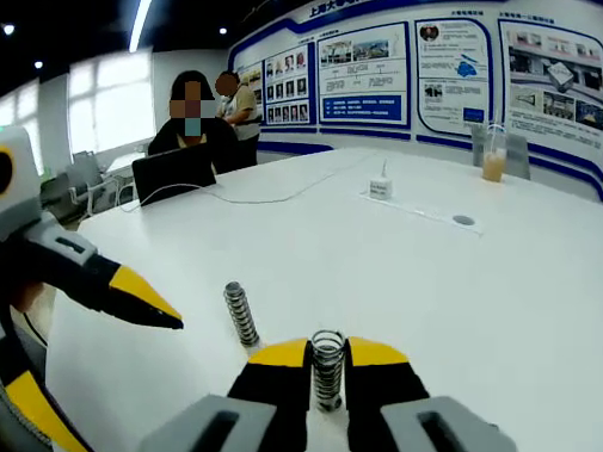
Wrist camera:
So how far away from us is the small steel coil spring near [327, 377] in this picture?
I'd say 110 mm.
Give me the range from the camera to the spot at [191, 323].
It's roughly 207 mm from the lens.
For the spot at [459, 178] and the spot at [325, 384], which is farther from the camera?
The spot at [459, 178] is the more distant one.
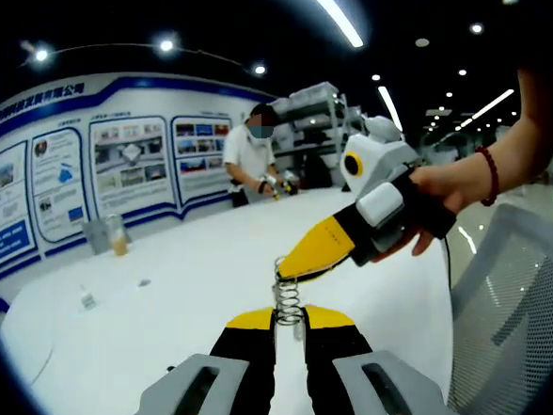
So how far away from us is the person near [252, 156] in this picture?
I'd say 1580 mm.
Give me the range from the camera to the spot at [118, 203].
It's roughly 1585 mm from the lens.
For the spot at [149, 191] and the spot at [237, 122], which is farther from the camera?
The spot at [237, 122] is the more distant one.
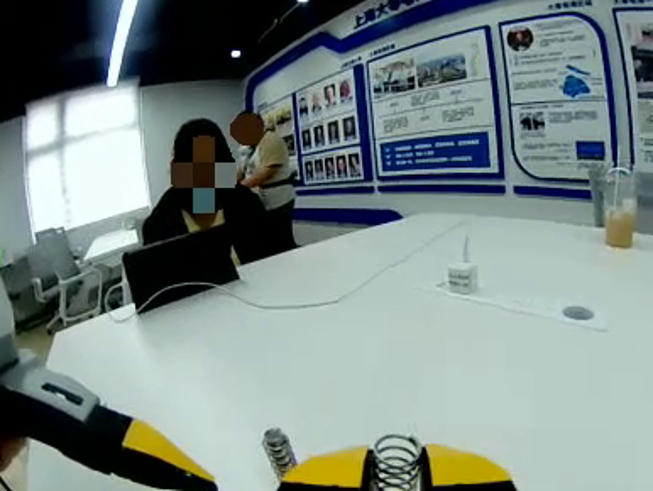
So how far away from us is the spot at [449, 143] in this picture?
I'd say 2374 mm.
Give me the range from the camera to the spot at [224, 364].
It's roughly 381 mm from the lens.
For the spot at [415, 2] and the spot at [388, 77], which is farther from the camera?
The spot at [388, 77] is the more distant one.
